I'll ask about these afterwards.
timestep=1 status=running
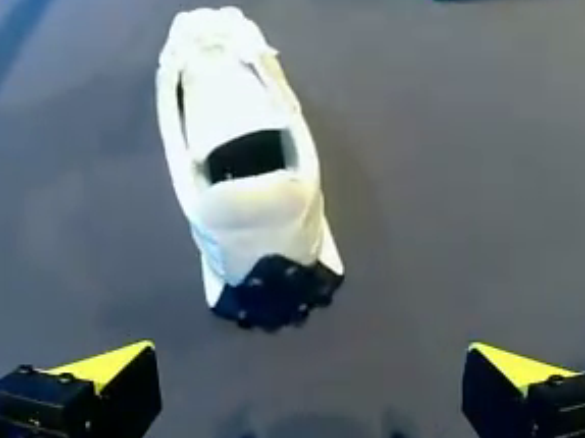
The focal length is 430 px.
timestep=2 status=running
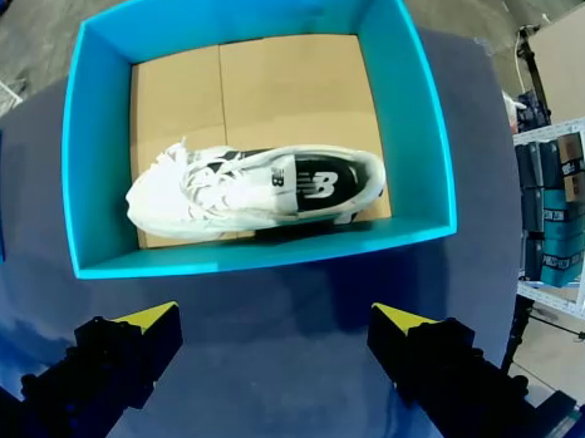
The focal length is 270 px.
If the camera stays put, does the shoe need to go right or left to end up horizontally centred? right
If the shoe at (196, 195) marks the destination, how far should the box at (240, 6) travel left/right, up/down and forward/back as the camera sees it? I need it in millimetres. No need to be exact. left 34 millimetres / down 236 millimetres / forward 0 millimetres
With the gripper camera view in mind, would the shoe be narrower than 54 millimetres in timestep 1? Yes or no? no
